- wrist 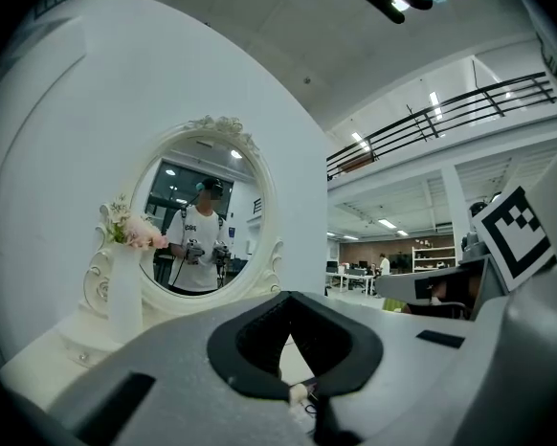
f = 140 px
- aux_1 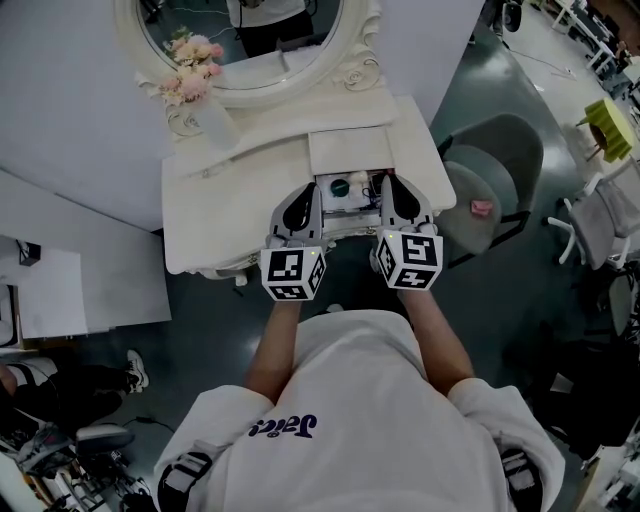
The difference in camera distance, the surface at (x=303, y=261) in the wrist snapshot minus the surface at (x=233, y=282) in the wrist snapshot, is 202 mm.
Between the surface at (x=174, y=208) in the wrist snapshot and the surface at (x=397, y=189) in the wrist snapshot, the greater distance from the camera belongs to the surface at (x=397, y=189) in the wrist snapshot.
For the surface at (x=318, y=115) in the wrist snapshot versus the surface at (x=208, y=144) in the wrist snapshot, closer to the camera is the surface at (x=208, y=144) in the wrist snapshot.
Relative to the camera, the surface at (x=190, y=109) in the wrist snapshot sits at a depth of 422 mm.
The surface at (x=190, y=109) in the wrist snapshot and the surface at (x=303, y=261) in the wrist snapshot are 802 mm apart.
